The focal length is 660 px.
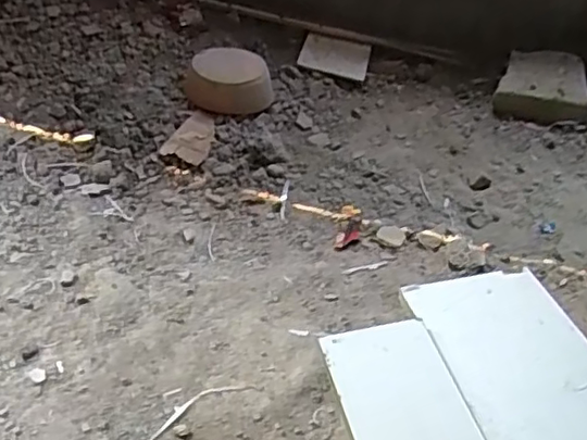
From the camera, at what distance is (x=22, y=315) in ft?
3.271

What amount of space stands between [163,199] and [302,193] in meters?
0.260

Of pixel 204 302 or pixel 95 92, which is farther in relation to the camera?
pixel 95 92

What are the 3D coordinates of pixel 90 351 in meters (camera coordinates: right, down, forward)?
(-0.293, 0.190, 0.959)

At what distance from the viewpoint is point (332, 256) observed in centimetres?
115.1

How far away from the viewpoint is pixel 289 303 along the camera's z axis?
1.061m

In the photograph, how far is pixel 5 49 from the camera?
1405 millimetres

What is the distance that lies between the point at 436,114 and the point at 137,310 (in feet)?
2.839

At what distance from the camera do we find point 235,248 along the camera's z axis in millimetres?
1147

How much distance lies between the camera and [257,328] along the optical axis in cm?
101.9

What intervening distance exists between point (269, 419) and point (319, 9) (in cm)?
116.8

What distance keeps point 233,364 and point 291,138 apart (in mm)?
571

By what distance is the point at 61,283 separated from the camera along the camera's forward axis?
1.036 metres

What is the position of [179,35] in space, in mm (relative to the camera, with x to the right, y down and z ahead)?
(-265, -430, 1546)

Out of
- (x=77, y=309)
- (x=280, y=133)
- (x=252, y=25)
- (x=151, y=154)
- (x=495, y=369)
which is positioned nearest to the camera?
(x=495, y=369)

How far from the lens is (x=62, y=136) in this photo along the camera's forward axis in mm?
1264

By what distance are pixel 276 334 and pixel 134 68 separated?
71.5 centimetres

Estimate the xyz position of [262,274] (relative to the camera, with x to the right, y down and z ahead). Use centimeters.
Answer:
(-5.2, 9.0, 110.3)

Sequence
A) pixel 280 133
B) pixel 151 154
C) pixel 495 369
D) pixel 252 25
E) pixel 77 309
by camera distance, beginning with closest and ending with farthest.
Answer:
1. pixel 495 369
2. pixel 77 309
3. pixel 151 154
4. pixel 280 133
5. pixel 252 25

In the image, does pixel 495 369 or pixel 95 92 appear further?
pixel 95 92

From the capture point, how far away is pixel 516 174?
4.539ft

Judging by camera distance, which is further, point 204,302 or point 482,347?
point 204,302

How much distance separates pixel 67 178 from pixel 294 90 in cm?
54.3
